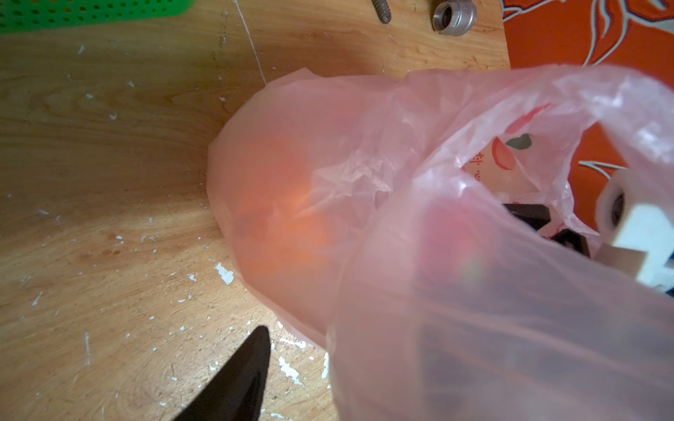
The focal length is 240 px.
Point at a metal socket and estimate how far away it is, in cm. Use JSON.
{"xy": [455, 16], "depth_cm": 35.4}
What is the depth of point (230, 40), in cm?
22.4
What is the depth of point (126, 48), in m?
0.185
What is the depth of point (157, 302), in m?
0.185
